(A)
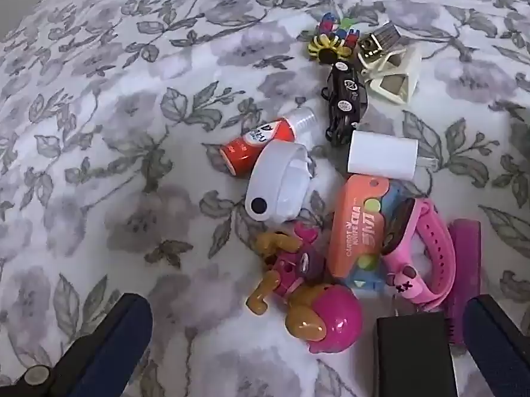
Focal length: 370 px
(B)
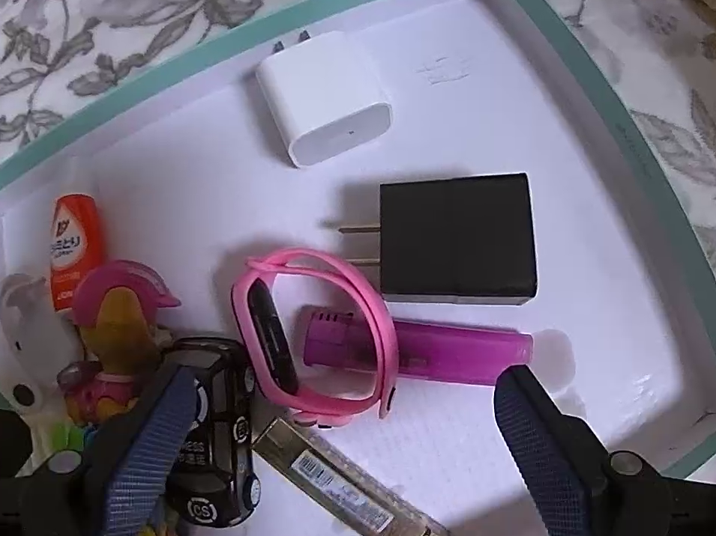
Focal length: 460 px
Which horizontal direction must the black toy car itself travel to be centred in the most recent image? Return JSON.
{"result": "right"}

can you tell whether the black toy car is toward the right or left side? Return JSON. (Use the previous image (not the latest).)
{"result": "right"}

